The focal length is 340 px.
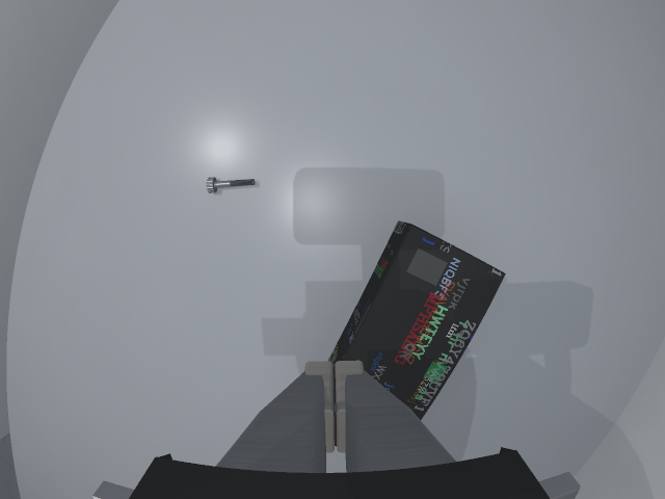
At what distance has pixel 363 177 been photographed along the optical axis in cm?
19.8

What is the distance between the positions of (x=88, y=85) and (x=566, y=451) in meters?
0.516

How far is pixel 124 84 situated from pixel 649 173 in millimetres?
423

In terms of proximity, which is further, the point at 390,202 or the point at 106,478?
the point at 106,478

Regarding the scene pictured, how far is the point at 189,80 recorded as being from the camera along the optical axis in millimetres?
189

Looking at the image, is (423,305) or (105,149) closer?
(423,305)

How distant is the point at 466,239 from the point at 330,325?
101 millimetres

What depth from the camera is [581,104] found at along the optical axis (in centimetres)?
19.0

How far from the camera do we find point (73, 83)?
0.186m

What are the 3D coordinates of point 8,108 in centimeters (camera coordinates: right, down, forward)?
(-54.4, -23.7, 34.8)

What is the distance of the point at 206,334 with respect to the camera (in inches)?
8.27

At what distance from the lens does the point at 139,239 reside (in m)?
0.202

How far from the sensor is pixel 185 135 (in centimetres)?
19.3

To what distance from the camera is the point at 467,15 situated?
0.599ft

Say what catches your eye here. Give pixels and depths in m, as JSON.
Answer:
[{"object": "box", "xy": [417, 315], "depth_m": 0.172}, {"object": "bolt", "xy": [219, 184], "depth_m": 0.191}]

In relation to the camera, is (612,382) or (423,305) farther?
(612,382)

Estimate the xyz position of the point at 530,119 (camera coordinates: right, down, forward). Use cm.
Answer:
(13.5, -8.9, 19.2)

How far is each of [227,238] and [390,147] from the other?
0.114 metres
